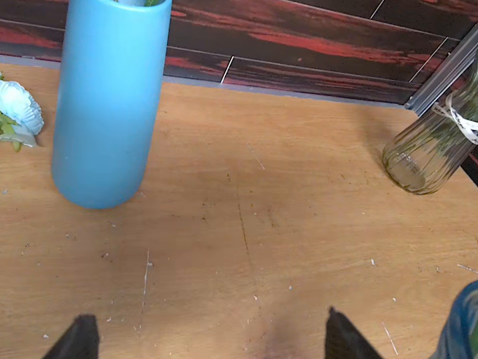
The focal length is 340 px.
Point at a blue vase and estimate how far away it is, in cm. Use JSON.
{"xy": [115, 39], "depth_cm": 24.5}
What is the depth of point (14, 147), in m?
0.375
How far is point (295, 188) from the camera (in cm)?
48.0
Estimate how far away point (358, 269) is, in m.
0.421
